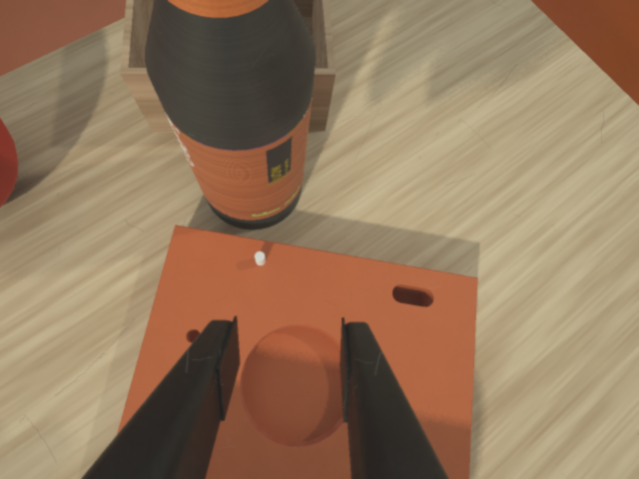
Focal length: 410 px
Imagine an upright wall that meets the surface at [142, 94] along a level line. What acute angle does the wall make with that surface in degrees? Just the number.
0
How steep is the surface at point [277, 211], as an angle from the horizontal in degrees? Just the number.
90
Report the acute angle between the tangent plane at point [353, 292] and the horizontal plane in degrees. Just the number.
0
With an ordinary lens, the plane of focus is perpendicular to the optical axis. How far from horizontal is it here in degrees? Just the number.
17
